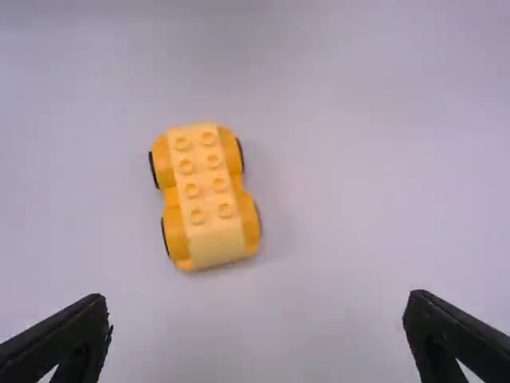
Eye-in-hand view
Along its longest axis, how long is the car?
about 9.0 cm

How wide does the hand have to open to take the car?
about 4.9 cm

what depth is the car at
about 18.2 cm

